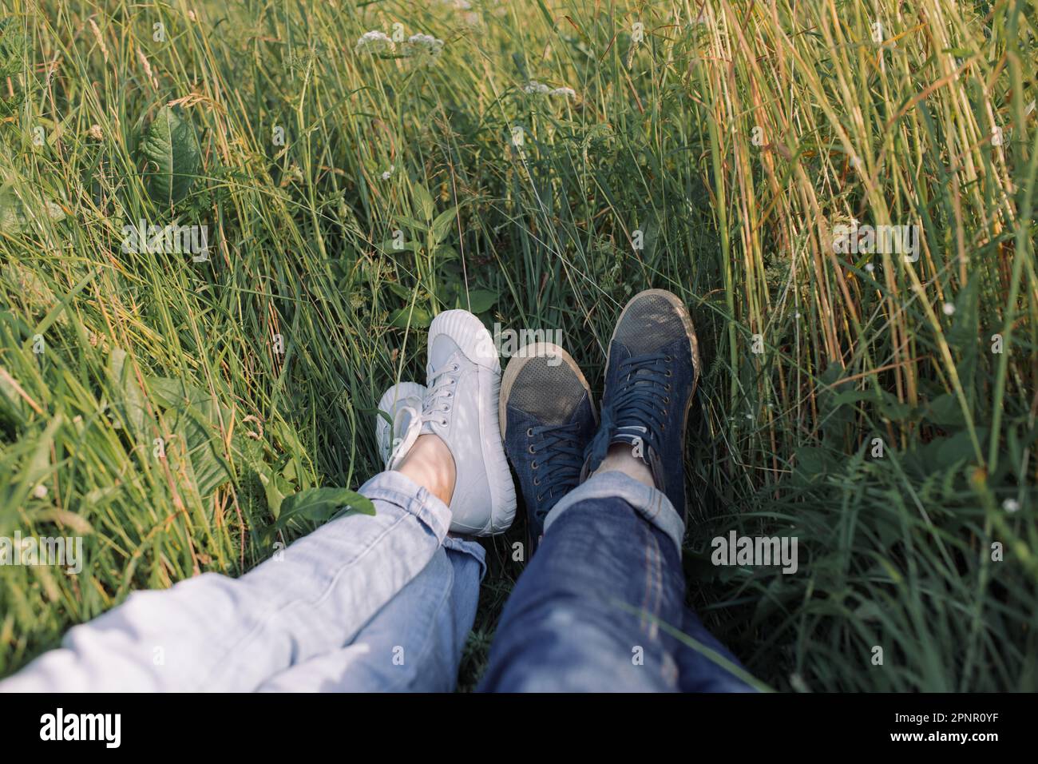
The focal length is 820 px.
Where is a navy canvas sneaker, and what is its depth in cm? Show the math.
Pixel: (650, 389)
Endpoints: (654, 289), (679, 514)
Size in pixels = sqrt((679 - 654)**2 + (514 - 289)**2) = 226 px
Actual size ~ 26.5 cm
Distance = focal length * actual size / size in pixels = 820 * 26.5 / 226 = 96.2 cm
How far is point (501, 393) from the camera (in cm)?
105.1
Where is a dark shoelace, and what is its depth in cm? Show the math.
Pixel: (634, 407)
Endpoints: (594, 469), (663, 355)
Size in pixels = sqrt((663 - 594)**2 + (469 - 355)**2) = 133 px
Actual size ~ 15.5 cm
Distance = focal length * actual size / size in pixels = 820 * 15.5 / 133 = 95.6 cm
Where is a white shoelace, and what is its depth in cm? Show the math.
Pixel: (429, 413)
Endpoints: (386, 467), (457, 365)
Size in pixels = sqrt((457 - 386)**2 + (467 - 365)**2) = 124 px
Actual size ~ 15.3 cm
Distance = focal length * actual size / size in pixels = 820 * 15.3 / 124 = 101.2 cm
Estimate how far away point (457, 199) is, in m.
1.083
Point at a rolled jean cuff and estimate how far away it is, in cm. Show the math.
Pixel: (631, 496)
Endpoints: (571, 491), (684, 521)
Size in pixels = sqrt((684 - 571)**2 + (521 - 491)**2) = 117 px
Actual size ~ 11.4 cm
Distance = focal length * actual size / size in pixels = 820 * 11.4 / 117 = 79.9 cm
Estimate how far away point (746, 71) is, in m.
0.811
